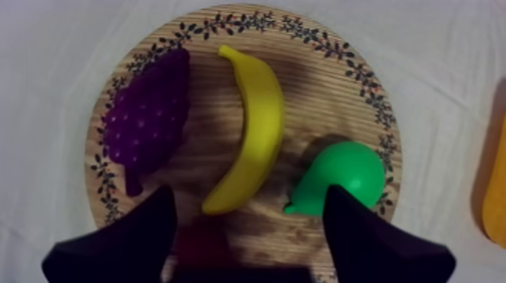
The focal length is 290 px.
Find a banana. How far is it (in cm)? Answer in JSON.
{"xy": [241, 182], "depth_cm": 23.3}
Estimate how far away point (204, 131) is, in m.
0.263
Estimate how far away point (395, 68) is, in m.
0.279
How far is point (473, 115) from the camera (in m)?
0.288
